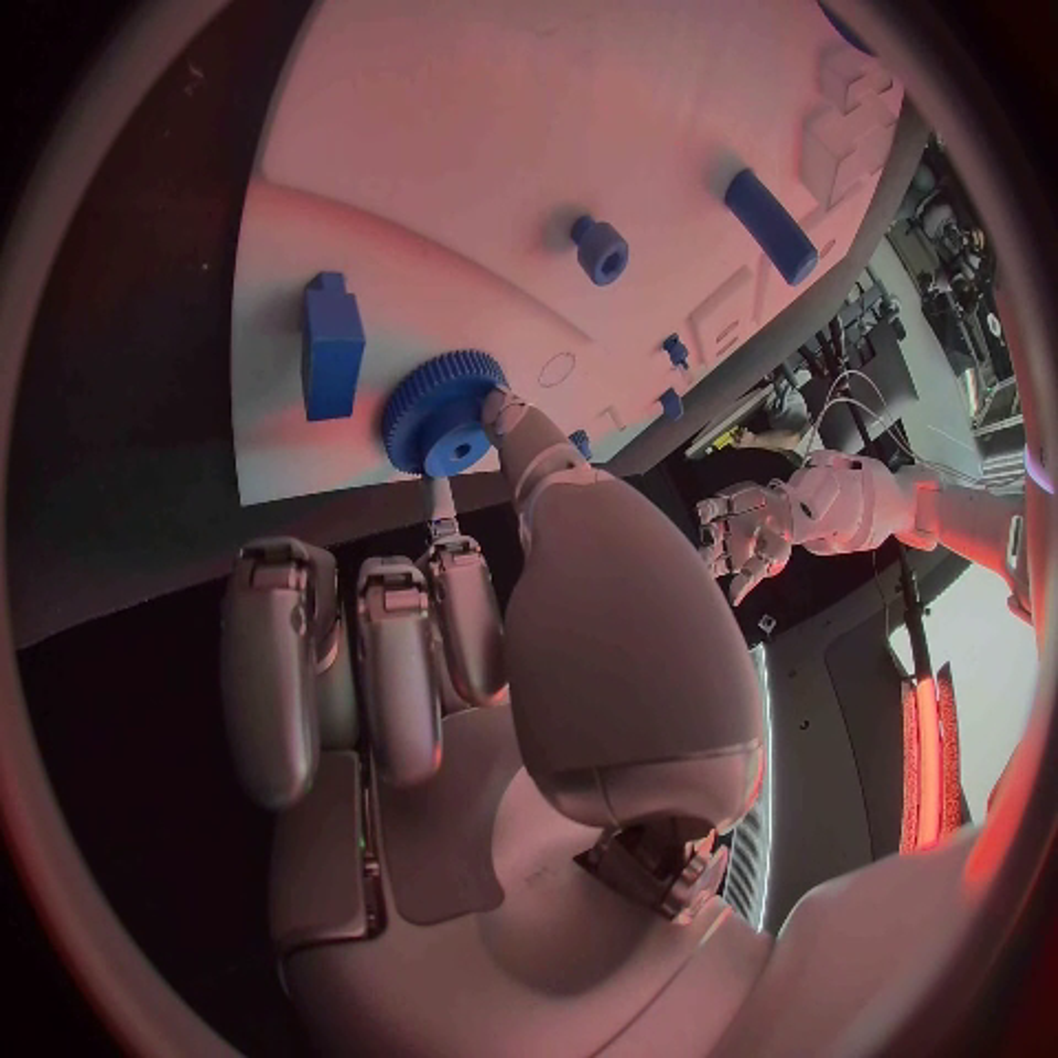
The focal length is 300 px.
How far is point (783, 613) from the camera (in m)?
1.98
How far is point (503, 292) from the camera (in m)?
0.09
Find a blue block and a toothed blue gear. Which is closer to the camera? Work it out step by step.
Blue block: at (331, 331), depth ≈ 5.2 cm
Toothed blue gear: at (430, 424), depth ≈ 11.4 cm
Compare the depths: 5.2 < 11.4
Answer: blue block
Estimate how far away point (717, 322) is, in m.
0.17
